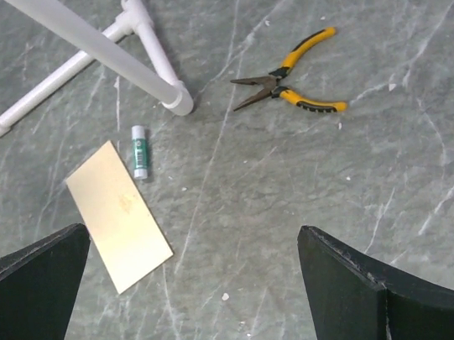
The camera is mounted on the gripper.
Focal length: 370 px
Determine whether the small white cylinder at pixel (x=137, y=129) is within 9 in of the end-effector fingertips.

Nope.

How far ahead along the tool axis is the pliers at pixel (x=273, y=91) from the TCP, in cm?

33.1 cm.

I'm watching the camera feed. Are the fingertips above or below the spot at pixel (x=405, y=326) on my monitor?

Above.

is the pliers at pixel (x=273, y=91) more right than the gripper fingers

Yep.

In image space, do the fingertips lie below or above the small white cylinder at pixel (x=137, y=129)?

Below.

